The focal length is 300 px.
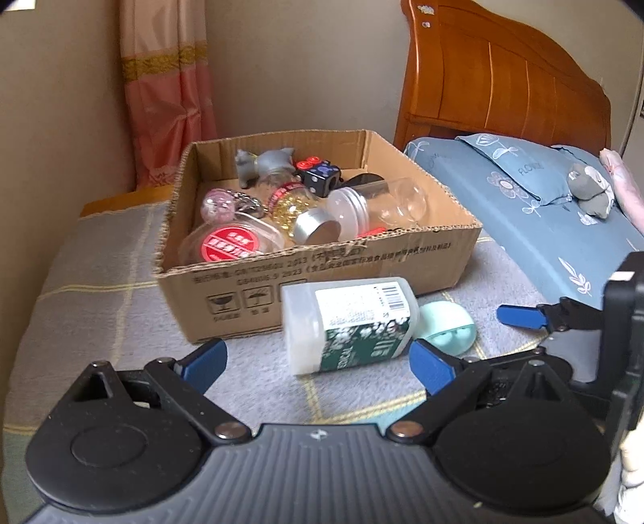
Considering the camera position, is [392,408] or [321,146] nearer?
[392,408]

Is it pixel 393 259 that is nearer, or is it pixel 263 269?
pixel 263 269

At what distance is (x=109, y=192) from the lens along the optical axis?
1.856ft

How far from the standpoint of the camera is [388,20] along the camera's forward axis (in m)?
0.80

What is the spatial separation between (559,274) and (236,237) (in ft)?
2.09

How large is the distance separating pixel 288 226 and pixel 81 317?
0.720ft

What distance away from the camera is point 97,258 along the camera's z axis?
27.3 centimetres

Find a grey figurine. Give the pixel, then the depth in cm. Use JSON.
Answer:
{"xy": [264, 164], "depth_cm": 34.3}

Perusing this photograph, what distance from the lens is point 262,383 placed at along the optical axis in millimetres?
202

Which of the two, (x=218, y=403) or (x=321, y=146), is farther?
(x=321, y=146)

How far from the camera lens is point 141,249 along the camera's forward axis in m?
0.29

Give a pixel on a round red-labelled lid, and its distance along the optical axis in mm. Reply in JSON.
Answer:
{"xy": [231, 245], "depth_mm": 222}

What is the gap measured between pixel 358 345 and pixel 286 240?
0.376ft

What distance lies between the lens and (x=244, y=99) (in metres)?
0.92

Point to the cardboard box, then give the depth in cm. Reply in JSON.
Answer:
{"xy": [322, 274], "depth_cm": 20.5}

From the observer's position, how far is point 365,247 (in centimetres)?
19.9

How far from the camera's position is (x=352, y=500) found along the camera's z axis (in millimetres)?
40

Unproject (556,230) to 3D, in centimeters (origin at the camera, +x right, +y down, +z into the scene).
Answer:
(64.0, -10.7, 61.6)

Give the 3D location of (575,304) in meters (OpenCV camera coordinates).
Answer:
(0.222, 0.029, 0.187)

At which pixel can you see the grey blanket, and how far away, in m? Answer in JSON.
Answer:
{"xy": [97, 290], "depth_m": 0.241}

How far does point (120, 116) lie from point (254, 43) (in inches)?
20.26

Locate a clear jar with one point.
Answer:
(370,205)

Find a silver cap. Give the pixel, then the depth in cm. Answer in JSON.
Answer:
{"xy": [316, 227], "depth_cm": 24.6}
